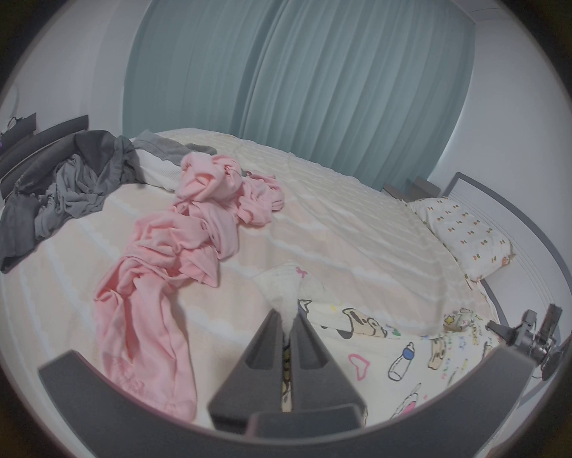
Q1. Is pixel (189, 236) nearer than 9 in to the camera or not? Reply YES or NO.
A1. YES

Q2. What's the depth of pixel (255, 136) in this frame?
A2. 1089 mm

